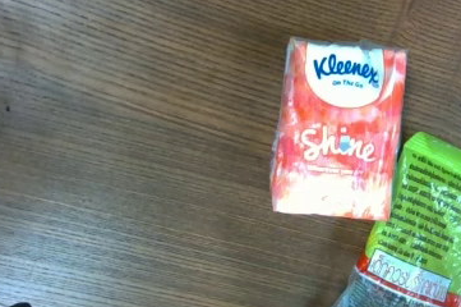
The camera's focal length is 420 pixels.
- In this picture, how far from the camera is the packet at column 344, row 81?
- Its depth is about 6.7 inches.
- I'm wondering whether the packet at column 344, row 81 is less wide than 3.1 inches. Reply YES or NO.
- YES
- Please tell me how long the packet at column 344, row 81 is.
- It comes to about 2.9 inches.
